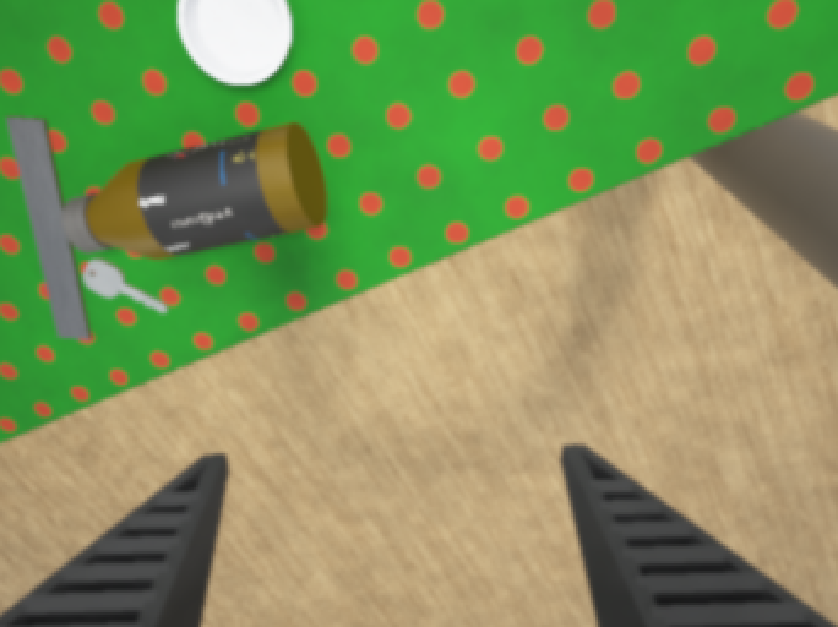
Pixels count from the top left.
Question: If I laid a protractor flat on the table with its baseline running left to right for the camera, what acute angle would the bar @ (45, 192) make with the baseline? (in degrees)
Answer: 86

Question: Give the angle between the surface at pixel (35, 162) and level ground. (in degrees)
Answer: 0

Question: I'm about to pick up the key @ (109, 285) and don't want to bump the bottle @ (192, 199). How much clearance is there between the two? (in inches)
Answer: 1.1

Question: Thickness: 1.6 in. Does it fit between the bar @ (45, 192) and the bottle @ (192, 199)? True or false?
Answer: false

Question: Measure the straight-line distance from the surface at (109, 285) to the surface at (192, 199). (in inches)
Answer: 4.8

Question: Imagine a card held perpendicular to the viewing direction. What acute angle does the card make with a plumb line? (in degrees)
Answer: 60

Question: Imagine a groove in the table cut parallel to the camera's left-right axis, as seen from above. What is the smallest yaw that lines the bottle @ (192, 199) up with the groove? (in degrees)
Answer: 14

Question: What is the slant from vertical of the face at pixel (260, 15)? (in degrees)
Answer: 90

